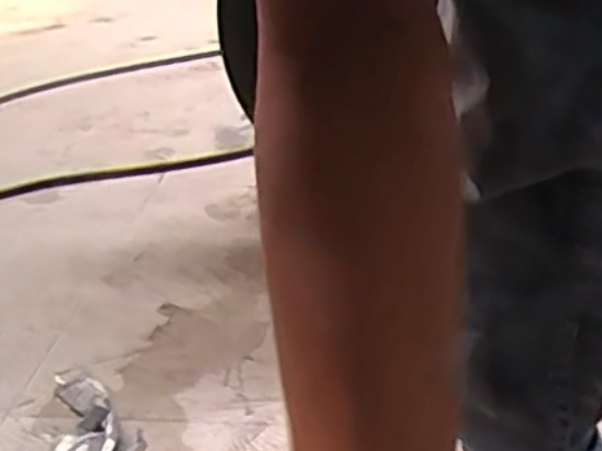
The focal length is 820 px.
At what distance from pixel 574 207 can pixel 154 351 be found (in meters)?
0.673

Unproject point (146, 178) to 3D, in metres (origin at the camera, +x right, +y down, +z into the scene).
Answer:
(-0.306, -0.092, 1.615)

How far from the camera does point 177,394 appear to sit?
0.915 m

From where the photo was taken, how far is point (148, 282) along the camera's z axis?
3.940 ft

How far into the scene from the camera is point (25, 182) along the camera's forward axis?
175.3 cm

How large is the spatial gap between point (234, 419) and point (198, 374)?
0.305 ft

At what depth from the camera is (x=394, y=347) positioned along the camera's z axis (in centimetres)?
27.5

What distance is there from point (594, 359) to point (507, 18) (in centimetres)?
22.0

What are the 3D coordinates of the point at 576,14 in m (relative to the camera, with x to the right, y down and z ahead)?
(0.131, -0.100, 0.405)

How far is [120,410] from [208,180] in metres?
0.729

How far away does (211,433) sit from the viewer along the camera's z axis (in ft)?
2.801

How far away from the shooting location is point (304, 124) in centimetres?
28.8

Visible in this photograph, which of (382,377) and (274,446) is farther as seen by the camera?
(274,446)

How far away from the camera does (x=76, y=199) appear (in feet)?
5.125

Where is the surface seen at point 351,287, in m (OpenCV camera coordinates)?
(0.017, 0.022, 0.282)

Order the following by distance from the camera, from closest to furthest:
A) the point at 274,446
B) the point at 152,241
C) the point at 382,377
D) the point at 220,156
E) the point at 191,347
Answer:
1. the point at 382,377
2. the point at 274,446
3. the point at 191,347
4. the point at 152,241
5. the point at 220,156

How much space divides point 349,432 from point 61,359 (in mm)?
795

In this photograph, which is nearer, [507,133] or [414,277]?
[414,277]

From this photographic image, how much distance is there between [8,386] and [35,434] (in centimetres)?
12.5

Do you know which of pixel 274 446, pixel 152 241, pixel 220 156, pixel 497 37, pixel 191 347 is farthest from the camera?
pixel 220 156

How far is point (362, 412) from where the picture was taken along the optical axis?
0.267m

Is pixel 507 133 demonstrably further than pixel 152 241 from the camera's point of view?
No

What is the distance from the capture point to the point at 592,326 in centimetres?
49.8
